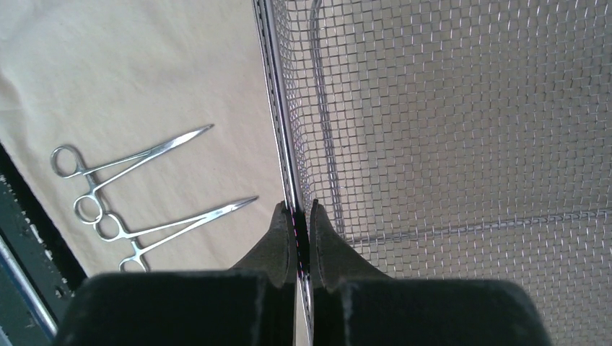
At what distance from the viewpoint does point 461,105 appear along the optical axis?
0.647 ft

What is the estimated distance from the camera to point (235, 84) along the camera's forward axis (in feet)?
0.726

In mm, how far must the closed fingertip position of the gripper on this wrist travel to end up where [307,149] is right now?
75

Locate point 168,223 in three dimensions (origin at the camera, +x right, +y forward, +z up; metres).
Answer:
(-0.120, 0.266, -0.043)

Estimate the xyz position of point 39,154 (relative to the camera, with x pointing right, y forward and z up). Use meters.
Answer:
(-0.236, 0.270, 0.016)

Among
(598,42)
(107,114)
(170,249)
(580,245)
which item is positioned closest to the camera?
(598,42)

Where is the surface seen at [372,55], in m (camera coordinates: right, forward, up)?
(0.040, 0.198, 0.075)

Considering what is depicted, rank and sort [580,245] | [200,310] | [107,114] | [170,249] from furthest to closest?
[170,249]
[107,114]
[580,245]
[200,310]

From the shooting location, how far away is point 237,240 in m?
0.257

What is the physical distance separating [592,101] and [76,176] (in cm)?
38.6

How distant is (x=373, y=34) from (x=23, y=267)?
40.0 cm

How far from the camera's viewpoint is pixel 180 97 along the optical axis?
0.760 feet

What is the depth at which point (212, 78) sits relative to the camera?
223 mm

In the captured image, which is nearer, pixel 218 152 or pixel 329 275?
pixel 329 275

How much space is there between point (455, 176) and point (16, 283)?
43.6 cm

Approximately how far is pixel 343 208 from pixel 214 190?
0.103 meters

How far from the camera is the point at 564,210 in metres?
0.204

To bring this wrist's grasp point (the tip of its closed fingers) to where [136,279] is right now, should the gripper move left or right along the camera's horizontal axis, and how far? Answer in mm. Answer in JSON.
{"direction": "left", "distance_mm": 17}

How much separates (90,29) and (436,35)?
0.801 feet

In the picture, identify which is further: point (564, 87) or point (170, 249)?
point (170, 249)

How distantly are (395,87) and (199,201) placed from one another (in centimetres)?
17.4

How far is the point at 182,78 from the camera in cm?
22.7

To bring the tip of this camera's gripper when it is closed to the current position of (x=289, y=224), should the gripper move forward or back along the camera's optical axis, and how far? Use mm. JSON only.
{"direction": "back", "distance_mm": 40}

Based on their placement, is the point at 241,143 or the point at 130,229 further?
the point at 130,229

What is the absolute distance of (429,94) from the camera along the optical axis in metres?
0.199

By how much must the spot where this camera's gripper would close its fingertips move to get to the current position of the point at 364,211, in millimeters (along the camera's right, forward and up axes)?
(42, 78, -11)

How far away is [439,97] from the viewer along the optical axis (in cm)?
19.8
